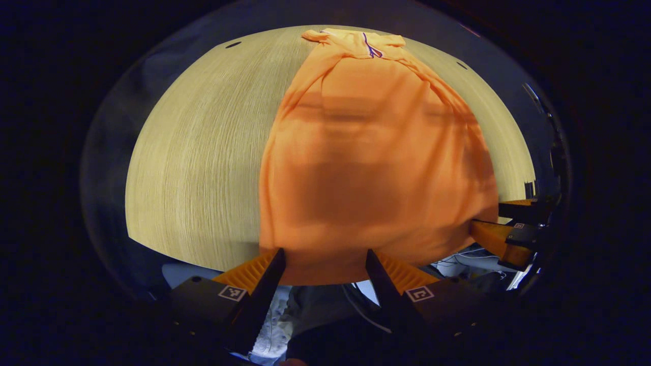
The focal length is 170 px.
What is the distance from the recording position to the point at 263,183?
15.3 cm

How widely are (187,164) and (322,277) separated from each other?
0.23m

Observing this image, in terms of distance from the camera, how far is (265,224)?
5.85 inches

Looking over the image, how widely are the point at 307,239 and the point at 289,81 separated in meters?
0.24

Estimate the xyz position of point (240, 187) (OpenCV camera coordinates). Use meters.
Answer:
(-0.091, 0.000, 0.156)

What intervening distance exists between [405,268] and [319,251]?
8.1 centimetres

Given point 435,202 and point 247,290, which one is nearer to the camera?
point 247,290

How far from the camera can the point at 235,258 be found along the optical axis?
0.14 metres

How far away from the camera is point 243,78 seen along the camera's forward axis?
0.624 ft

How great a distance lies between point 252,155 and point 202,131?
0.349 ft

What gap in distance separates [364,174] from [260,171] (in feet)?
0.35

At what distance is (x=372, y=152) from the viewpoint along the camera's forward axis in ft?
0.53

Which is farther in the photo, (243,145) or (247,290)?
(243,145)

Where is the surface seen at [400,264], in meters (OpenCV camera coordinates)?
(0.061, 0.073, 0.110)

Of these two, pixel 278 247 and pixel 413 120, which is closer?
pixel 278 247

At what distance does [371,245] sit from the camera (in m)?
0.15

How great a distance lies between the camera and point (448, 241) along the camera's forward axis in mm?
149

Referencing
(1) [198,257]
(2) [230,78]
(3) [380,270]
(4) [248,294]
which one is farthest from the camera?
(2) [230,78]

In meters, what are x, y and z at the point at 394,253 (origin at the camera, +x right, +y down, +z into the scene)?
(0.073, 0.079, 0.148)

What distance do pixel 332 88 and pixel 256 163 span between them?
148 millimetres

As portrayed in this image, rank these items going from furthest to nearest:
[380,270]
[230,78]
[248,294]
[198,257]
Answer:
[230,78]
[198,257]
[380,270]
[248,294]

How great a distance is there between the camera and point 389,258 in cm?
12.3

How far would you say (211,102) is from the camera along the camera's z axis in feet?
0.59
